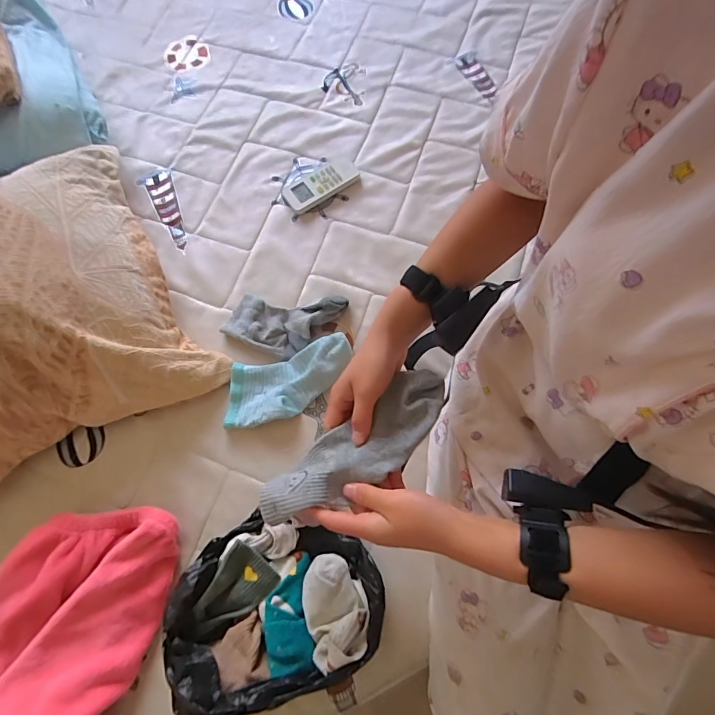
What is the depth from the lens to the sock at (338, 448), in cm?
40.9
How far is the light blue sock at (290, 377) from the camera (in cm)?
57.0
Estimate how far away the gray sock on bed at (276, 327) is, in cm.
60.4
